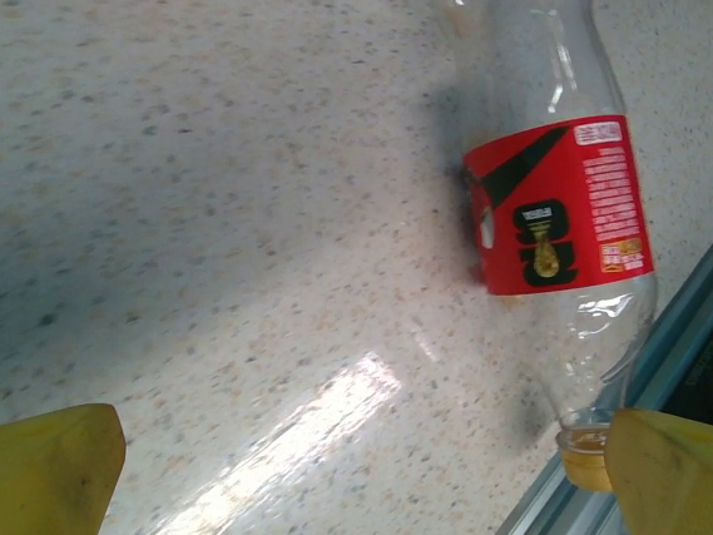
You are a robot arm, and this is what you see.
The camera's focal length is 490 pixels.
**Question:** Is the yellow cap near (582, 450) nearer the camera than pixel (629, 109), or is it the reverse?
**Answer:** Looks like the yellow cap near (582, 450).

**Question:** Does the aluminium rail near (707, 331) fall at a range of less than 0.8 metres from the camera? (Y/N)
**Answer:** Y.

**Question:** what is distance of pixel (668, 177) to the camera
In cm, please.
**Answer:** Pixel (668, 177) sits about 33.5 centimetres away.

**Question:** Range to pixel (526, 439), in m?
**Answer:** About 0.246 metres from the camera.

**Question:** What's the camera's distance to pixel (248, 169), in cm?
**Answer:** About 18.5 centimetres.

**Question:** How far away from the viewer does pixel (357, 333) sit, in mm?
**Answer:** The depth is 203 millimetres.

